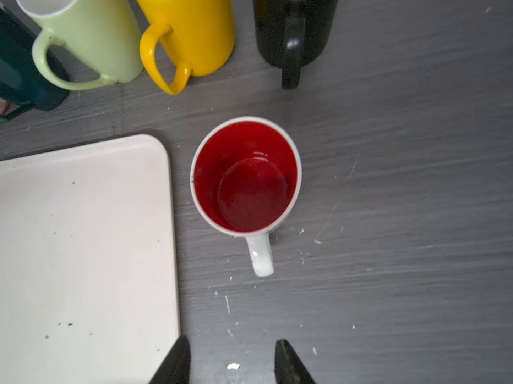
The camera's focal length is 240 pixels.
(1) To help someone find the handle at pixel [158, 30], should I tell them to look left of the black mug at pixel [293, 24] in the image?
Solution: Yes.
(2) Which way, left or right, is the wrong direction to pan the camera to centre the handle?
Solution: Right.
(3) If this image had been mistakenly mirrored left-to-right, on which side of the yellow mug at pixel [191, 25] would the black mug at pixel [293, 24] appear, right or left?
Solution: Left.
